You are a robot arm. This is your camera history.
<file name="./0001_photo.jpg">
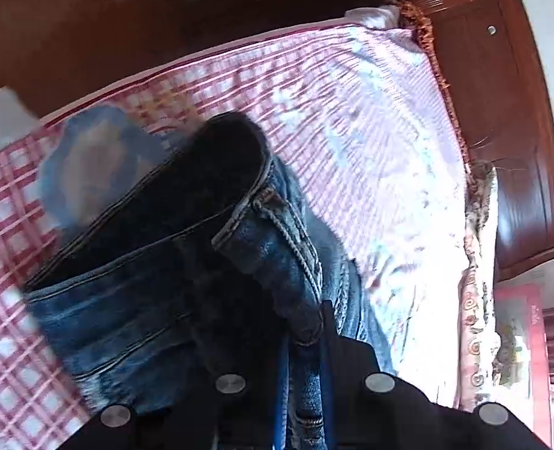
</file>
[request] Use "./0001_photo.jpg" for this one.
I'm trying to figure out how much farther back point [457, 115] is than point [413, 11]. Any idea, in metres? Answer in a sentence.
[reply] I'd say 0.54 m.
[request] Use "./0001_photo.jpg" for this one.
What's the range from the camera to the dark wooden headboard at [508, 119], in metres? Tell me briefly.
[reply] Somewhere near 1.61 m.
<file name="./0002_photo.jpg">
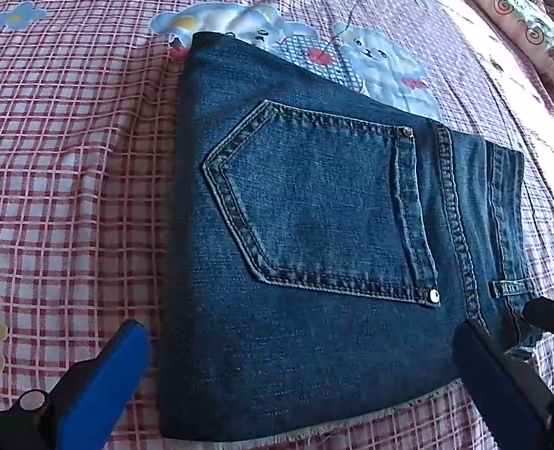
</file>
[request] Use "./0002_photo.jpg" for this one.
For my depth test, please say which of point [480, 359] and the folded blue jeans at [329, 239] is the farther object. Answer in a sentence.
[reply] My answer is the folded blue jeans at [329, 239].
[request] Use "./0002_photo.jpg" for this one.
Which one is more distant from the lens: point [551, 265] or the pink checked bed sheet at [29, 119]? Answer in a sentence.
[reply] That's point [551, 265].
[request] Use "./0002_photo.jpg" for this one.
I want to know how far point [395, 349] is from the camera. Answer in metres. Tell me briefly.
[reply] Estimated at 0.17 m.
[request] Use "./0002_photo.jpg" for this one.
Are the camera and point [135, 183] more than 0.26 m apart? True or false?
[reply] False
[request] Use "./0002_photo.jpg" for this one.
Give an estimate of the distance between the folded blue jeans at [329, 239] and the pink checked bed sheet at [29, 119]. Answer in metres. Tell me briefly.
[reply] Somewhere around 0.20 m.
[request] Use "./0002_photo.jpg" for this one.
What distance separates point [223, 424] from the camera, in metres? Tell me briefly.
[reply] Looks like 0.13 m.
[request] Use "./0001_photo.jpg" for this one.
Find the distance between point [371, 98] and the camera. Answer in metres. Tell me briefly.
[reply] Roughly 0.58 m.
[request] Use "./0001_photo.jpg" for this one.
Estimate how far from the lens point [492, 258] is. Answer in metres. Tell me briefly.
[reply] Looks like 1.47 m.
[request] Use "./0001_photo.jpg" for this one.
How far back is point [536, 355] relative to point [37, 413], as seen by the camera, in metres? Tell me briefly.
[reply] Roughly 1.42 m farther from the camera.
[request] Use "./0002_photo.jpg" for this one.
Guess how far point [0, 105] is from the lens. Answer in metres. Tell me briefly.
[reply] Estimated at 0.19 m.
